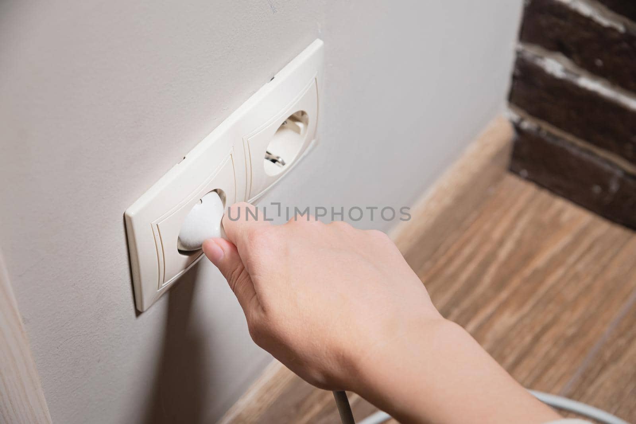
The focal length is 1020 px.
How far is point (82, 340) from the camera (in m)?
0.469
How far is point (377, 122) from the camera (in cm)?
62.8
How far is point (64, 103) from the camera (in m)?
0.401
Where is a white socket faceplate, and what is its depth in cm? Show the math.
Pixel: (222, 171)
Endpoints: (133, 280), (322, 41)
Size in pixels = sqrt((322 - 133)**2 + (280 - 41)**2) = 305 px
Real size ~ 14.6 cm
Distance = focal length * real size / size in pixels = 1020 * 14.6 / 305 = 48.8 cm
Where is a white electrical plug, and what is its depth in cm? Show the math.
Pixel: (202, 223)
Endpoints: (183, 250), (219, 196)
Size in pixels = sqrt((219 - 183)**2 + (250 - 196)**2) = 65 px
Real size ~ 3.1 cm
Distance = focal length * real size / size in pixels = 1020 * 3.1 / 65 = 48.6 cm
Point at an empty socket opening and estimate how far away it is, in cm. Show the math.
Pixel: (286, 143)
Endpoints: (268, 175), (304, 111)
Size in pixels = sqrt((304 - 268)**2 + (175 - 111)**2) = 73 px
Real size ~ 3.9 cm
Distance = focal length * real size / size in pixels = 1020 * 3.9 / 73 = 54.5 cm
